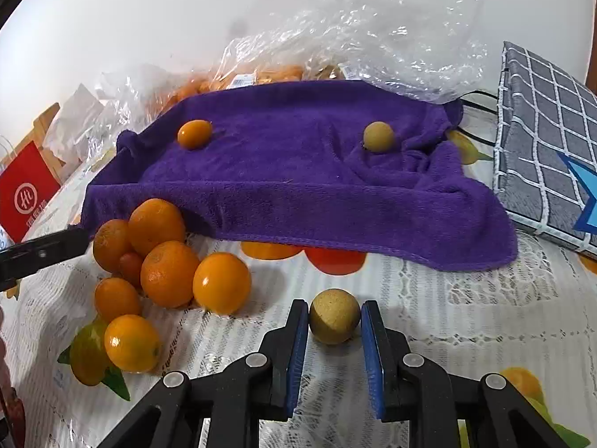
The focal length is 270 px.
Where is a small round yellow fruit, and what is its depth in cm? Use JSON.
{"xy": [335, 312], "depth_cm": 11.5}
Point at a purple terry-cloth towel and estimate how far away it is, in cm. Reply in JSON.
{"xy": [286, 170], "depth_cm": 21.7}
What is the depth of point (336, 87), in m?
0.283
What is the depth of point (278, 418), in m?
0.066
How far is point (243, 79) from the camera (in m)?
0.361
